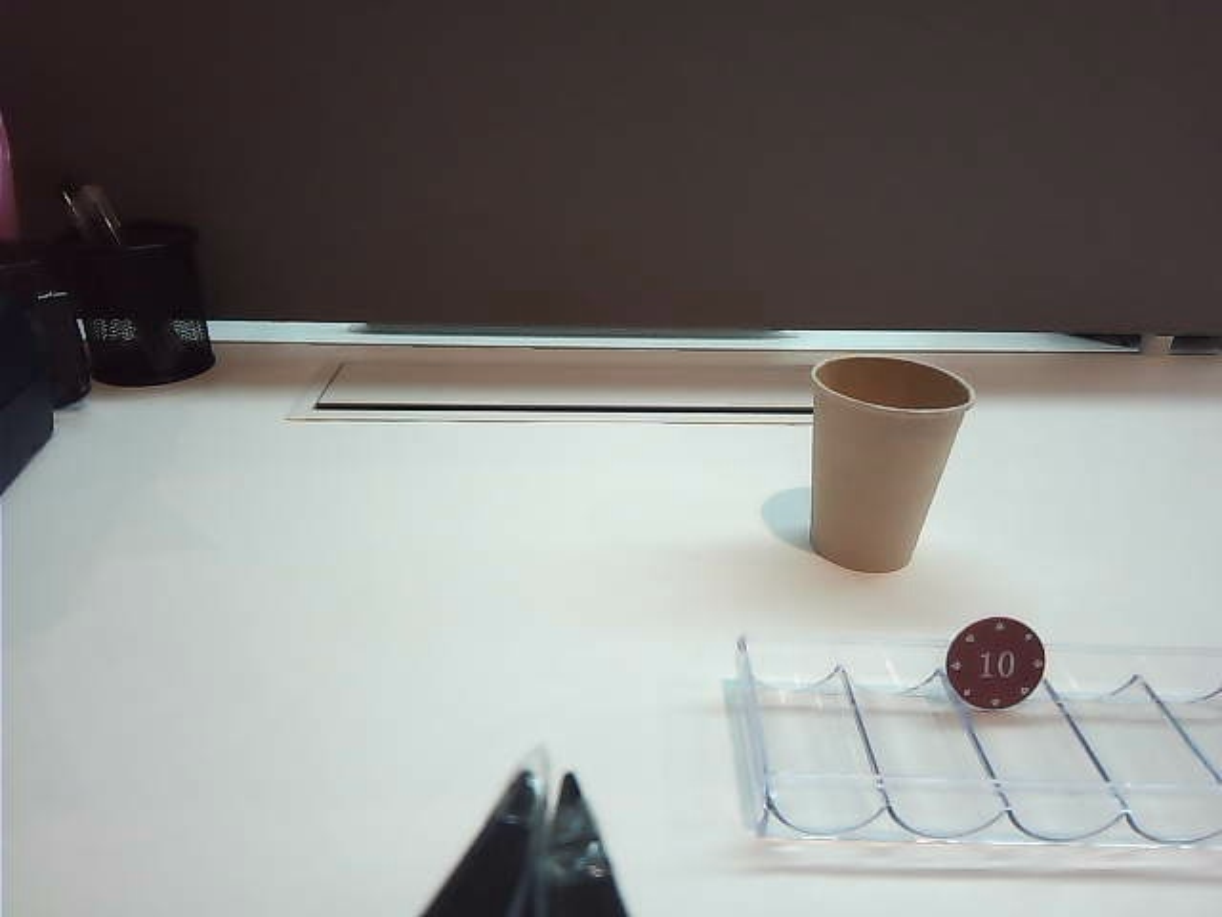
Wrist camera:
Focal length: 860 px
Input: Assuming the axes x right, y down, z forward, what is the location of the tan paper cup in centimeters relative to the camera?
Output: 11.8, -2.2, 39.3
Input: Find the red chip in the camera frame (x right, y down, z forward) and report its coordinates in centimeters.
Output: 14.5, 7.8, 34.3
